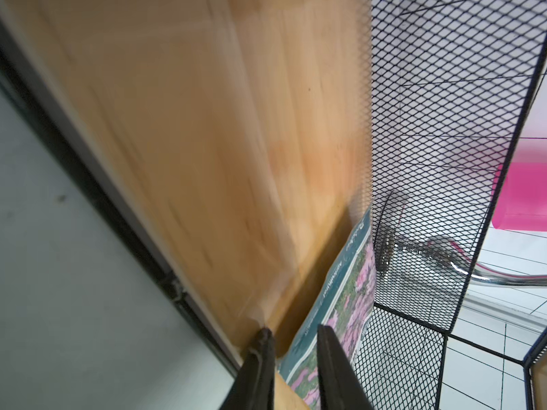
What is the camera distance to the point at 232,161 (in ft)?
0.23

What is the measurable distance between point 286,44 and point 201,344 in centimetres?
10.5

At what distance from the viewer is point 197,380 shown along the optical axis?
88 mm

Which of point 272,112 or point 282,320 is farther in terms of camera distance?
point 282,320

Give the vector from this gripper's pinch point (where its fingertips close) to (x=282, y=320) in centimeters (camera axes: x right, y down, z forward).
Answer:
(0.0, 0.1, 1.3)

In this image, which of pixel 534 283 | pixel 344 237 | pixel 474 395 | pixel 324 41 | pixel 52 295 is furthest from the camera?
pixel 474 395

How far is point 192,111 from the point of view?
57mm

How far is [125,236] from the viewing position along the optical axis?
0.191ft

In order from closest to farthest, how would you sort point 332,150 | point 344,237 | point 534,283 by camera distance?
1. point 332,150
2. point 344,237
3. point 534,283

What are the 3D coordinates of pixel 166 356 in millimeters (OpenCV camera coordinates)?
(-34, 45, 75)

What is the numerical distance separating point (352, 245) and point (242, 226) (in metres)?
0.09

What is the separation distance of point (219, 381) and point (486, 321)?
777 mm

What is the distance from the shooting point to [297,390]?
0.385 feet

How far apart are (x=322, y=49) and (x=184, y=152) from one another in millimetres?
76

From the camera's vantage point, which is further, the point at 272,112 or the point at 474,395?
the point at 474,395

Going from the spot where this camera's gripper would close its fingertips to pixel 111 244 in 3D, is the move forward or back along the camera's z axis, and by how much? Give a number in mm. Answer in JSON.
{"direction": "back", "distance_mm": 39}

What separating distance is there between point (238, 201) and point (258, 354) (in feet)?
0.17

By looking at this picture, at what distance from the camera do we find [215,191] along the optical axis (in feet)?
0.22

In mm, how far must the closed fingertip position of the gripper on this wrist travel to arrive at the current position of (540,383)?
258

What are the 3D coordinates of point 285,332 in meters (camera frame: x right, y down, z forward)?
(0.006, 0.058, 0.112)

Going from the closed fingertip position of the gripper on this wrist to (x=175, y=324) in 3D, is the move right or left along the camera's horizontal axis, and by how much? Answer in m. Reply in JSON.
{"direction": "left", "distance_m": 0.036}

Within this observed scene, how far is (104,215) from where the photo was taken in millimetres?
54

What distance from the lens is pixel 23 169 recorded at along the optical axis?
4.3 centimetres

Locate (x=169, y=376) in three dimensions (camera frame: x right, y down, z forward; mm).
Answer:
(-34, 53, 78)

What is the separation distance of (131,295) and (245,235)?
0.04 meters

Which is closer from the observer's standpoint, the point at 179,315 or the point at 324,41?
the point at 179,315

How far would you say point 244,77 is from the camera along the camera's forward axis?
0.220ft
